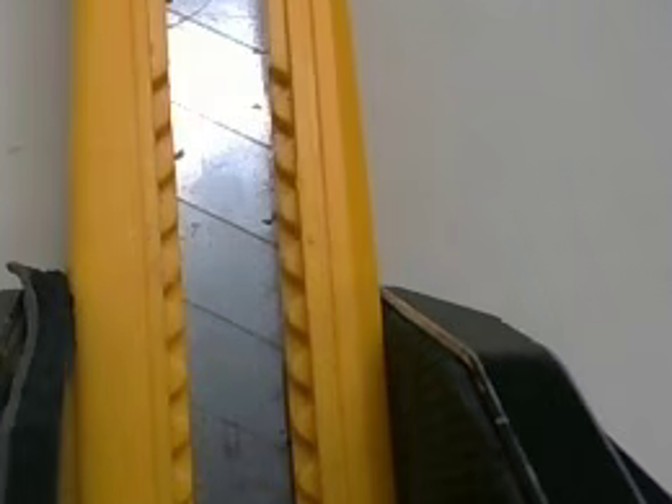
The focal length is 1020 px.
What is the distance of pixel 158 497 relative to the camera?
0.084 m

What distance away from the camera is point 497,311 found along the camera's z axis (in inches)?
4.06

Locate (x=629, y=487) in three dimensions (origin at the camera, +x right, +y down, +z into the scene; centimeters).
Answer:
(1.8, 1.5, 6.7)

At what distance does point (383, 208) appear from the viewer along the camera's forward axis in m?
0.107

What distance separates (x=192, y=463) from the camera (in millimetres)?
87

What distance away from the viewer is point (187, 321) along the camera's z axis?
0.090 metres

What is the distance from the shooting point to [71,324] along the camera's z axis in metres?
0.085

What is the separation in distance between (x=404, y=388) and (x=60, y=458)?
30mm

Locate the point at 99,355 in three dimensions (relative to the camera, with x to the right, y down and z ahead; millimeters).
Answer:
(-21, 9, 87)

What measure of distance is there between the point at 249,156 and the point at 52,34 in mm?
25

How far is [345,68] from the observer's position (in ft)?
0.324

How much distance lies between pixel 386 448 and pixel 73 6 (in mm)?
53

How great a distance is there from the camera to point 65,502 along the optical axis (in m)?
0.069

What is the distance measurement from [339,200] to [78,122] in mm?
26

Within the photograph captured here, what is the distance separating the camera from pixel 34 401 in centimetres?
7.0

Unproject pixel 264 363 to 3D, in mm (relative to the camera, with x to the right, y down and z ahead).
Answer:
(-7, 10, 91)

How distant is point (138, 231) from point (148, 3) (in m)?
0.024
